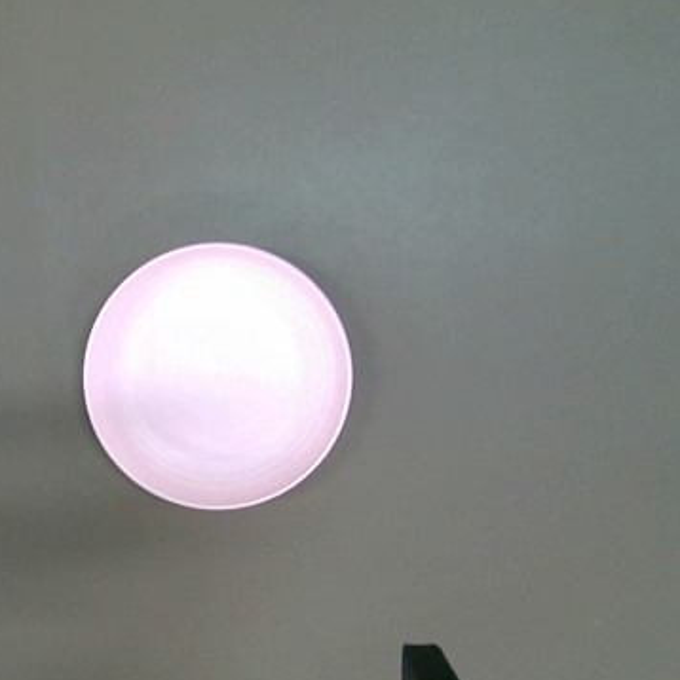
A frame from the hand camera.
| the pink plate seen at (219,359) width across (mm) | 196 |
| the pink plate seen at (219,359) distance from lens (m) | 0.557 |
